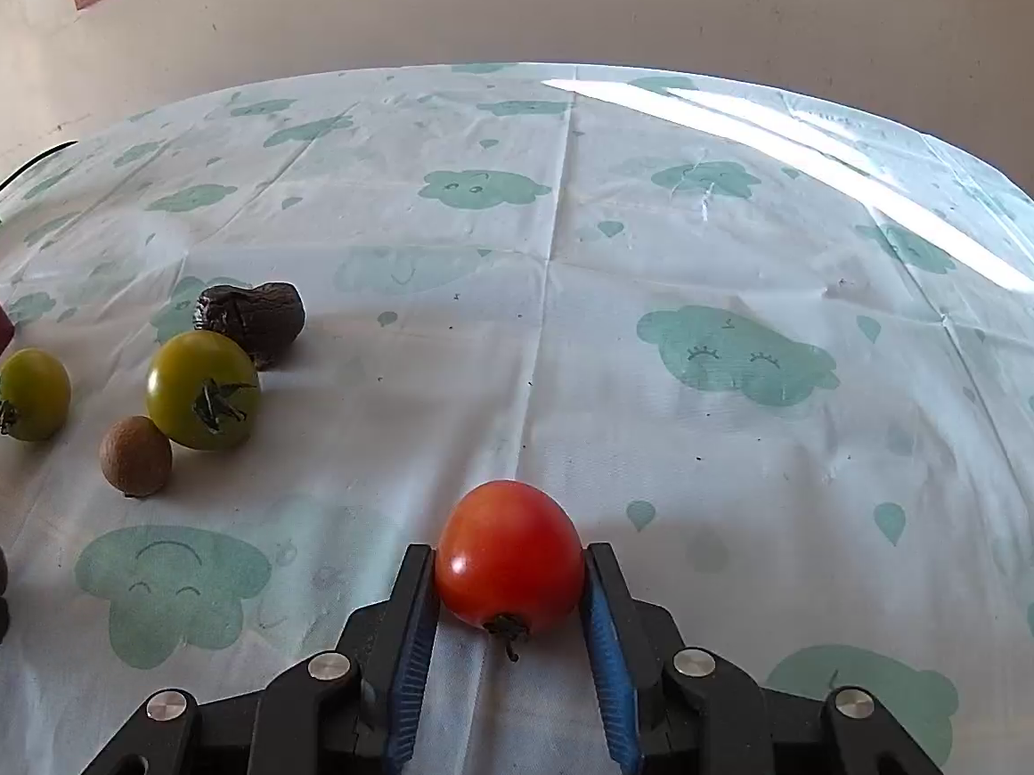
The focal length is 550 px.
How wide does the red tomato near <510, 550> measure in inches?
1.2
Find the real distance, not the image one, between the small brown round fruit near <134, 453> and the red tomato near <510, 550>. In inches, please.
4.5
